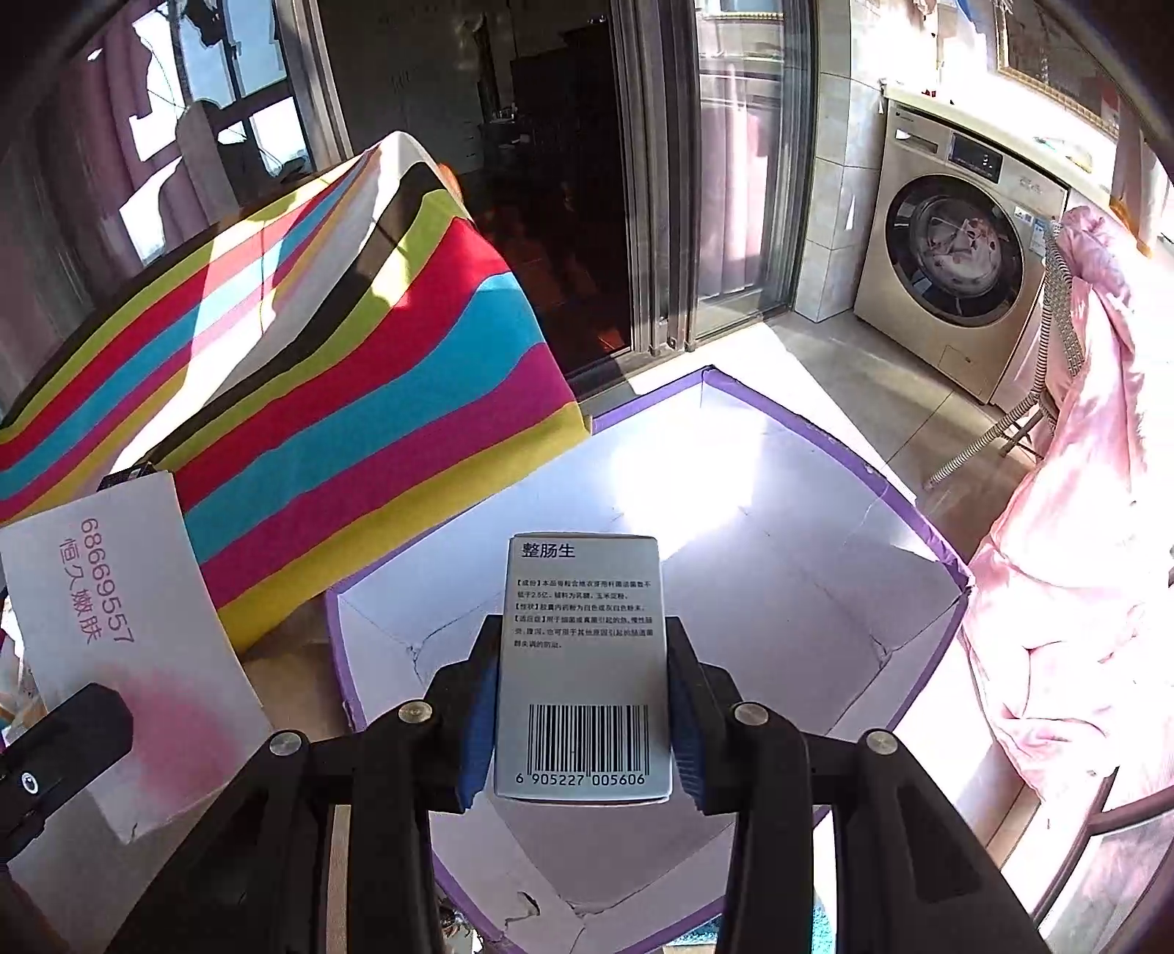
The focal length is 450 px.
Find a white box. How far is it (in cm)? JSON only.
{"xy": [585, 677], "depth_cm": 8.7}
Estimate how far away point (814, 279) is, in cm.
118.8
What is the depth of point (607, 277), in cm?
109.3
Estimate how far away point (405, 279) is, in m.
0.290
